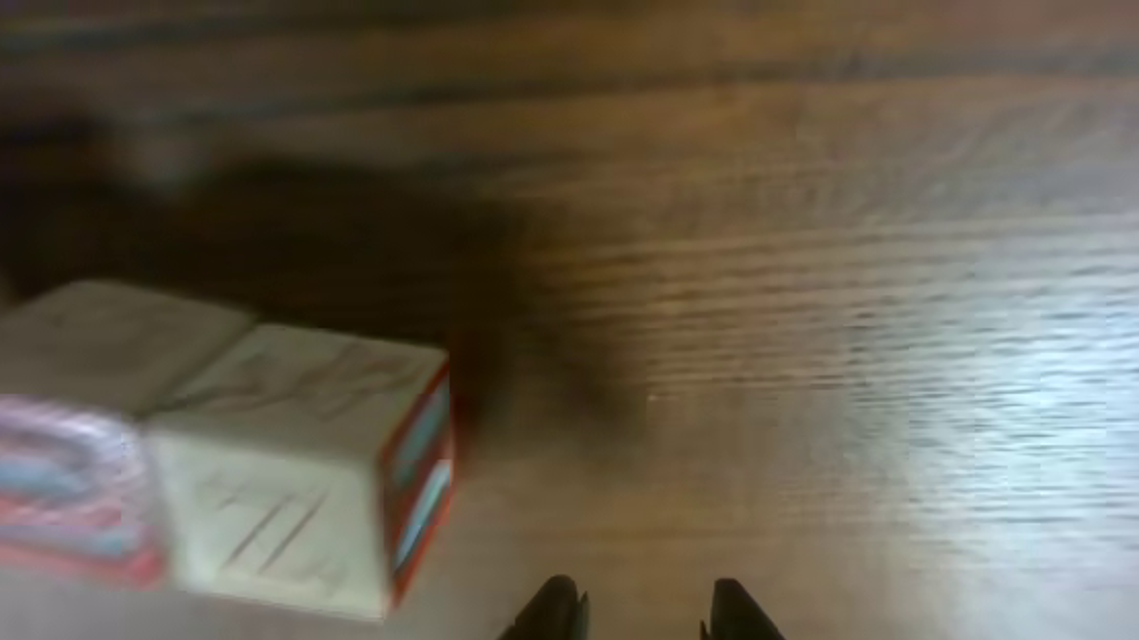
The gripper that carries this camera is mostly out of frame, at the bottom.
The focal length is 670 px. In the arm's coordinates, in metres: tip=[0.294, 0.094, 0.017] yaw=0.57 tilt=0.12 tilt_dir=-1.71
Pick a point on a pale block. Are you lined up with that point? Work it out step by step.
Pale block: at (300, 491)
Spot straight below the gripper: (652, 486)
Offset right in the picture ≈ -0.042 m
Offset up in the picture ≈ 0.022 m
Picture right, in the arm's axes = (cos(yaw), sin(yaw)) = (cos(0.57), sin(0.57)) = (0.842, 0.540)
Picture up, in the arm's axes = (-sin(yaw), cos(yaw)) = (-0.540, 0.842)
Move = offset right × picture right + offset up × picture up = -0.042 × (0.842, 0.540) + 0.022 × (-0.540, 0.842) = (-0.047, -0.004) m
Goal = tip + move = (0.294, 0.094) + (-0.047, -0.004) = (0.247, 0.090) m
Distance to move = √((-0.047)² + (-0.004)²) = 0.047 m
Lined up (within 0.02 m)? 0.047 ≥ 0.02, so no
